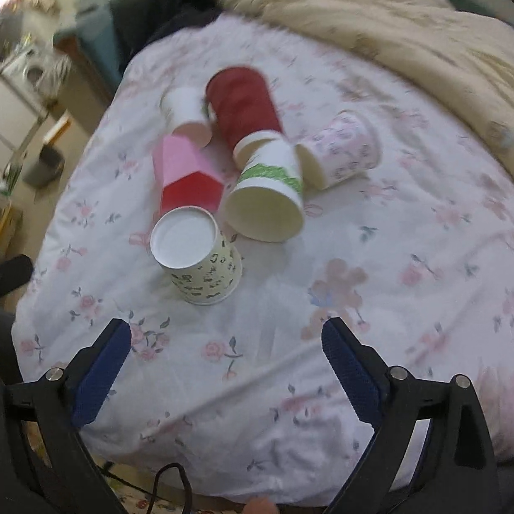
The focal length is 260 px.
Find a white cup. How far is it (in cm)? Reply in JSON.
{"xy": [184, 108], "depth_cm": 27.8}
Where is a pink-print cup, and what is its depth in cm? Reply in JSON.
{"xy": [343, 150], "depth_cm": 20.5}
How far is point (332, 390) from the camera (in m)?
0.16
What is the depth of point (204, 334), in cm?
21.9
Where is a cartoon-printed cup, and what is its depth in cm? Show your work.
Location: (189, 245)
Opposite edges: (170, 274), (223, 235)
Size in pixels = sqrt((223 - 170)^2 + (274 - 235)^2) = 66 px
Real size: about 4.9 cm
Depth = focal length * real size / size in pixels = 260 * 4.9 / 66 = 19.3 cm
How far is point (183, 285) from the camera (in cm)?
20.4
